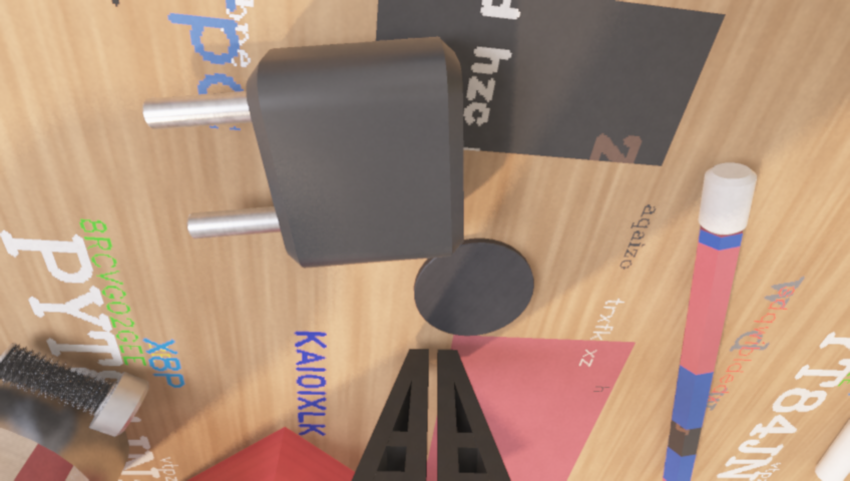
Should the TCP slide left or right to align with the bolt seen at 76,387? Left.
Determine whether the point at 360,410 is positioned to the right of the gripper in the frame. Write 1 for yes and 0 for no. 0
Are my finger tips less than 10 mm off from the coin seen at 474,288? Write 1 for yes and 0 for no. 0
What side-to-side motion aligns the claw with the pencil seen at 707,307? 56 mm right.
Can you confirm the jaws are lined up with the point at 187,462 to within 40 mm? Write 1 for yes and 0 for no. 0
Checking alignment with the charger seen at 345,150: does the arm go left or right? Left.
